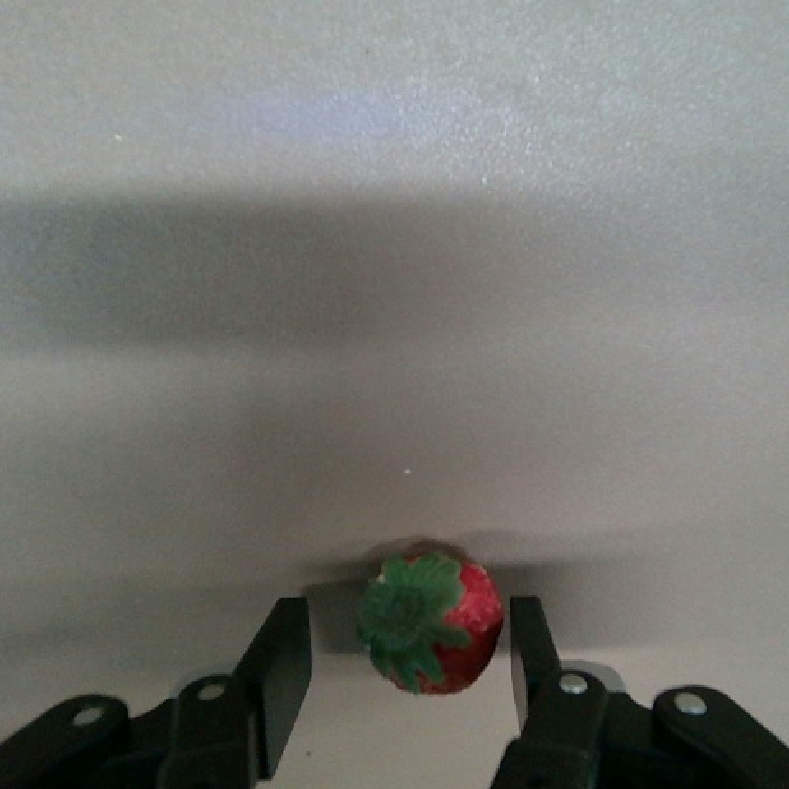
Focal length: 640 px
To fit around the red strawberry located at <431, 612>, the fingers should spread 0.03 m.
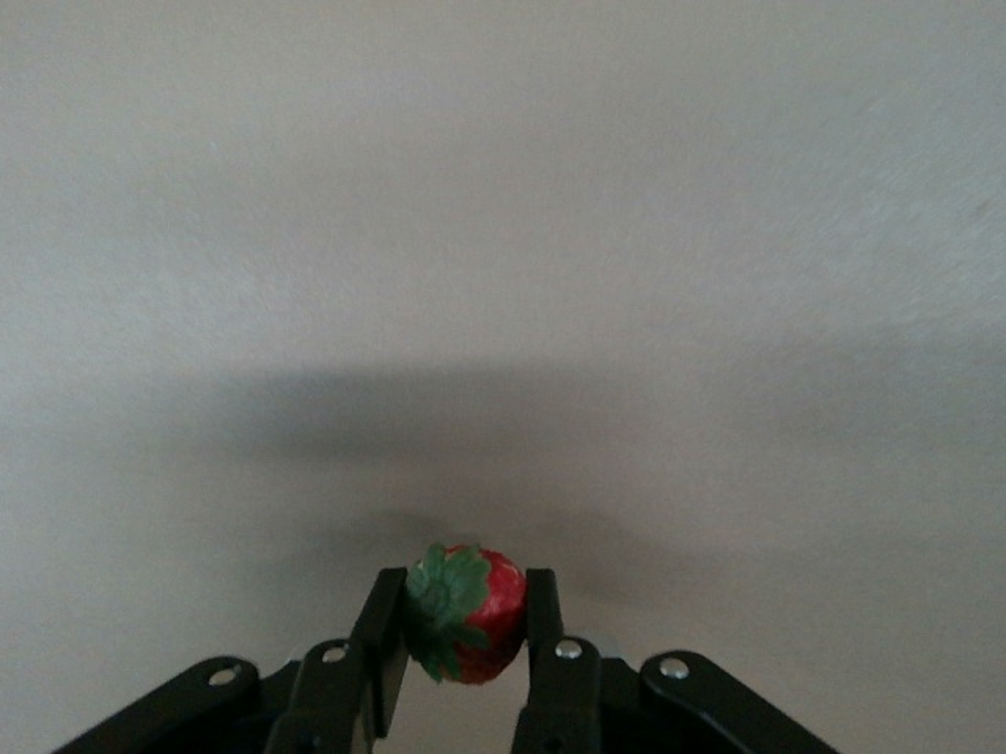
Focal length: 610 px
To fit around the strawberry located at <466, 592>, the fingers should spread 0.03 m.
